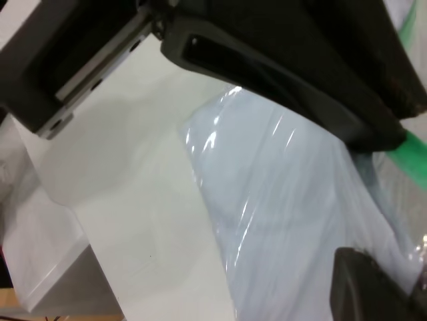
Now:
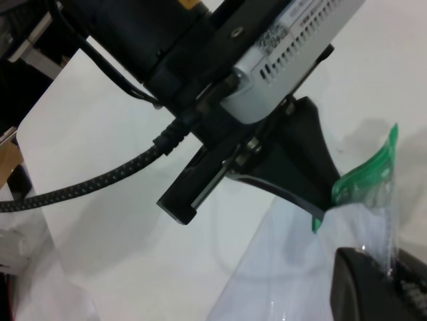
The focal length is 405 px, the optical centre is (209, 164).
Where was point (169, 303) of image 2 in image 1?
[159, 219]
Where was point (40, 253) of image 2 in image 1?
[22, 179]
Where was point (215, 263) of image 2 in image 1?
[207, 177]
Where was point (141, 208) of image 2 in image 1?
[126, 123]
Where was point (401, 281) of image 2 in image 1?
on the gripper
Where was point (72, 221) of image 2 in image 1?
[51, 140]
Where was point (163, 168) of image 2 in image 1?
[148, 80]
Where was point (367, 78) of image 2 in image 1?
out of view
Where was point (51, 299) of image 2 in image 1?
[37, 225]
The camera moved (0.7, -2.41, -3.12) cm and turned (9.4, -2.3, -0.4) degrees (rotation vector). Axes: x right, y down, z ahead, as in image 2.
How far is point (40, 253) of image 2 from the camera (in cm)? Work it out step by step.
Match in image 1: (22, 179)
Lens distortion: small
Without the rotation = (22, 179) rotated by (-9.4, 2.3, 0.4) degrees = (38, 244)
Parallax in y = 244 - 253 = -9 px, too small to triangulate
Depth by eye ≈ 107.0 cm
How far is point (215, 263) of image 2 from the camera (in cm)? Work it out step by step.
Match in image 1: (207, 177)
Lens distortion: small
Without the rotation = (207, 177) rotated by (-9.4, 2.3, 0.4) degrees = (223, 245)
Parallax in y = 245 - 263 = -18 px
Pixels from centre = 245 - 164 = 81 px
Depth = (focal length × move down - pixels from centre × move ahead) / parallax = (405 × (-2.41) - 81 × (-3.12)) / (-18) = (-976.05 - (-252.72)) / (-18) = -723.33 / (-18) = 40.2 cm
